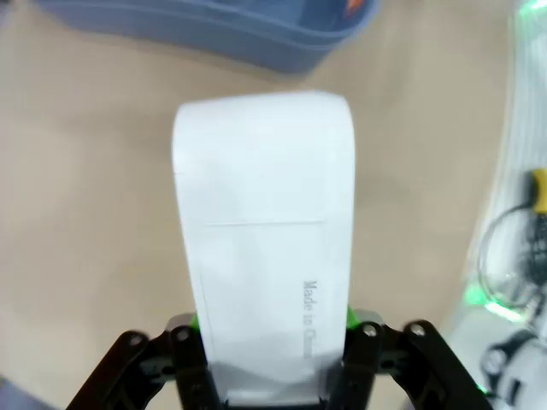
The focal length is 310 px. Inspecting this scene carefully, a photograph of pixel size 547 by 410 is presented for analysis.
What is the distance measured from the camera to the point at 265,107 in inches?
3.42

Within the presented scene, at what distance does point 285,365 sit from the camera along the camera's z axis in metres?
0.104

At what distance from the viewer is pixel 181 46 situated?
0.239 metres

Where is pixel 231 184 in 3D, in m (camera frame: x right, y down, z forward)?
(-0.012, -0.007, 0.087)

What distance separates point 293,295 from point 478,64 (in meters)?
0.350

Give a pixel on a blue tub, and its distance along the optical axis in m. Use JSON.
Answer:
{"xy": [223, 35], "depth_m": 0.182}

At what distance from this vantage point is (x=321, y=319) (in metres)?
0.099

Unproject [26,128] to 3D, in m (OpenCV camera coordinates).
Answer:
(-0.249, -0.082, 0.233)

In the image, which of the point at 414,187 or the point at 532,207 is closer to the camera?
the point at 414,187

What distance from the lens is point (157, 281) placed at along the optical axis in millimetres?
270

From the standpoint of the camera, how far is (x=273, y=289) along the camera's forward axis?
96mm

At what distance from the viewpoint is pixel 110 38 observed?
23.1 cm

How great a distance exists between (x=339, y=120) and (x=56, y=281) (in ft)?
1.027

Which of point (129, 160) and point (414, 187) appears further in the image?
point (414, 187)

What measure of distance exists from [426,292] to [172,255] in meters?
0.264

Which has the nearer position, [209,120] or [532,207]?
[209,120]

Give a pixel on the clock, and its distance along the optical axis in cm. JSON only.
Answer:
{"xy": [266, 231], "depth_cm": 9.1}

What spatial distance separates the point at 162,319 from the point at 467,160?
356mm

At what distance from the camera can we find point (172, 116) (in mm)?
251
